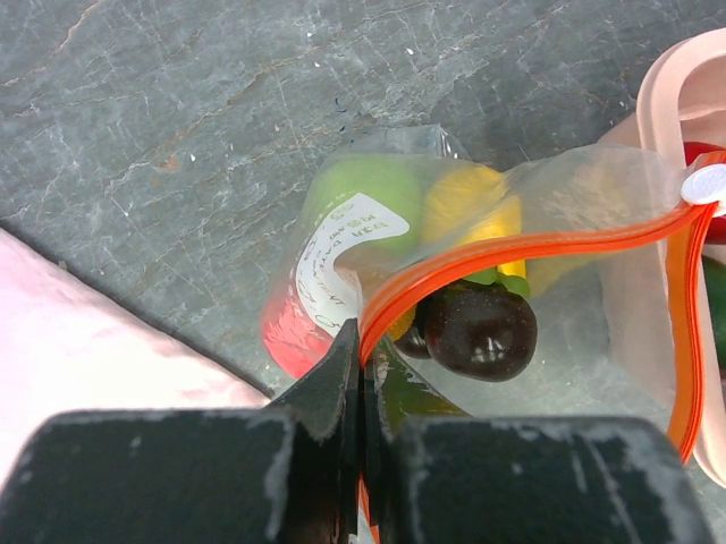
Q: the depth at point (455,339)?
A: 0.248 m
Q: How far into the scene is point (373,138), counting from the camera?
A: 0.342 m
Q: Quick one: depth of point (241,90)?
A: 0.348 m
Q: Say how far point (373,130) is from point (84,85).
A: 0.239 m
